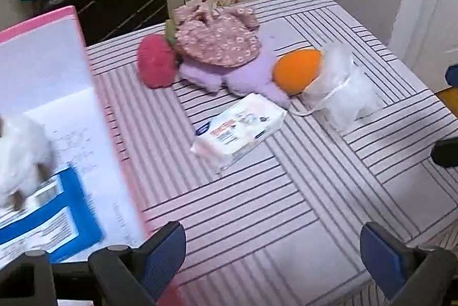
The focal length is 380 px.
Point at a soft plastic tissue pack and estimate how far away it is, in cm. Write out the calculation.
Pixel: (239, 131)
Opposite edges: (201, 156), (273, 103)
Size in pixels = √((273 − 201)² + (156 − 103)²) = 89 px
Actual size ≈ 8.6 cm
Distance = focal length × actual size / size in pixels = 380 × 8.6 / 89 = 36.7 cm
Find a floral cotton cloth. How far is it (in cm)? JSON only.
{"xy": [214, 40], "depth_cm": 35.8}
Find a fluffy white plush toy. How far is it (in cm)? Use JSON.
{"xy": [5, 162], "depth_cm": 25.2}
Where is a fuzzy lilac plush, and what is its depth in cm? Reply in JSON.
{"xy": [245, 80], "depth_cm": 38.2}
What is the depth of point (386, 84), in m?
0.430
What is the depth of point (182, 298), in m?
0.268
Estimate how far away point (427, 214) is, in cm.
32.5
